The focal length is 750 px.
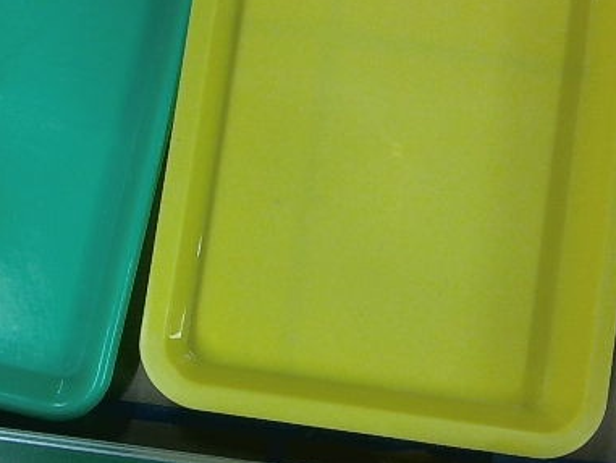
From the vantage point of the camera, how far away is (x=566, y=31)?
47.7 centimetres

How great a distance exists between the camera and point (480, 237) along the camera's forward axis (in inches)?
18.11

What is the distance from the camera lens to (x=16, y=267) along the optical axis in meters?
0.43

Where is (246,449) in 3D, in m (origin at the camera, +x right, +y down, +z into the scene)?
(-0.036, 0.128, 0.437)

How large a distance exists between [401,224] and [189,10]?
0.576 feet

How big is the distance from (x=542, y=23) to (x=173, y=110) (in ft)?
0.76

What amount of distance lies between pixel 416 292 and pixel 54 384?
218 mm

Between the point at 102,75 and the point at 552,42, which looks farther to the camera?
the point at 552,42

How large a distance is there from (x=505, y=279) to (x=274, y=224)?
0.14 meters

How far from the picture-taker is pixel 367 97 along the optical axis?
1.511ft

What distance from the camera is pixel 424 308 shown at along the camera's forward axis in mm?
453

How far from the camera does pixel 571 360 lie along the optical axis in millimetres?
441

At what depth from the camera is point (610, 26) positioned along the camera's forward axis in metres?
0.46

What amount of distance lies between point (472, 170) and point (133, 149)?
20.4cm

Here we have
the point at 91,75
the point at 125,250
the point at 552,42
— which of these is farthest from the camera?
the point at 552,42

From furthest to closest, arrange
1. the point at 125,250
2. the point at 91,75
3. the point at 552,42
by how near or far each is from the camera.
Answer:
the point at 552,42
the point at 91,75
the point at 125,250

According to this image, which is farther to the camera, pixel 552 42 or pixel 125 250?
pixel 552 42

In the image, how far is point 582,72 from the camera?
47.4 cm

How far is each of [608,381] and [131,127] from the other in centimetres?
31.0

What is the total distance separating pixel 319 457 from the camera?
1.442 ft

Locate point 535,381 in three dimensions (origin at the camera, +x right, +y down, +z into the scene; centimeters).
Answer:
(13.4, 8.9, 45.3)

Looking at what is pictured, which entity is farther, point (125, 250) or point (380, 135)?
point (380, 135)

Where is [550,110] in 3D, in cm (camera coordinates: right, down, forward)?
(14.7, -7.3, 47.1)
